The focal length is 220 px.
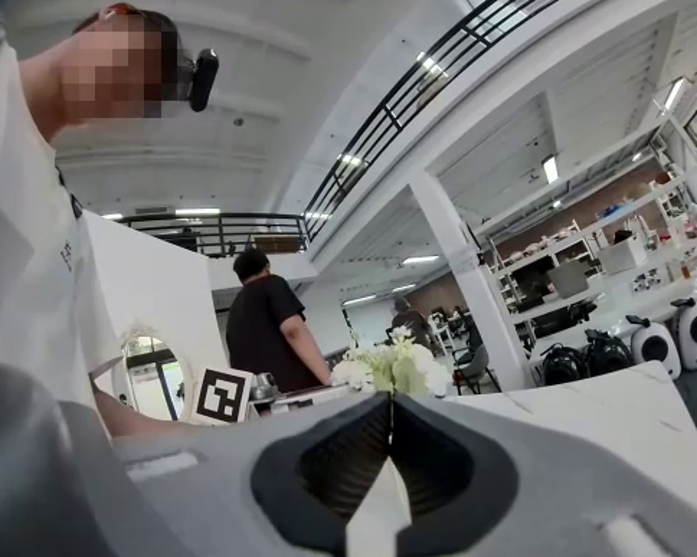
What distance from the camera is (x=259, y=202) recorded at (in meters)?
5.855

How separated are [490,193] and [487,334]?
2732mm

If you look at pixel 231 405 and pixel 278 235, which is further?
pixel 278 235

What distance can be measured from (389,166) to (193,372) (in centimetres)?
244.3

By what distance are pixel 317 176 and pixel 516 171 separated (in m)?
5.000

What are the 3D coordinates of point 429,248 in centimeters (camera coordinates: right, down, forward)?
(185.7, -71.5, 474.9)

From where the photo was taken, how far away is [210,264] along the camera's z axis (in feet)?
9.332

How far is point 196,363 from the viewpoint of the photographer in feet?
4.022

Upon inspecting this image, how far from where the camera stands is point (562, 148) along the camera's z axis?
1.886 meters

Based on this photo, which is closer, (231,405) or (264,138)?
(231,405)

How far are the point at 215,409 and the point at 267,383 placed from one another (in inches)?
2.92

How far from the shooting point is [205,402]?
0.669 ft

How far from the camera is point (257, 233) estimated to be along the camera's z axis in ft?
12.301

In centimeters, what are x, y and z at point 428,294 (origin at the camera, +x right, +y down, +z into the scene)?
(235.2, 46.4, 611.1)

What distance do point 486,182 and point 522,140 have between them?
858 mm

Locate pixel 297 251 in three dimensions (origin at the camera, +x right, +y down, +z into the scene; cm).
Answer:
(-95.0, -50.6, 404.3)

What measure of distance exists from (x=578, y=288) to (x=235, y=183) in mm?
6935

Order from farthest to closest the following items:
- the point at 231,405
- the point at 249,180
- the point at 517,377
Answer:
1. the point at 249,180
2. the point at 517,377
3. the point at 231,405

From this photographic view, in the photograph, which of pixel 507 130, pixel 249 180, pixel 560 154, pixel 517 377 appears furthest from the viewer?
pixel 249 180

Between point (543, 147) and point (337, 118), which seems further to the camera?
point (337, 118)

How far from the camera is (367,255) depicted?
387.1 centimetres

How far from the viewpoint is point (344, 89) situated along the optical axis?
115.36 inches

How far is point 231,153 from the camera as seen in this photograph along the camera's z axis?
4553 mm
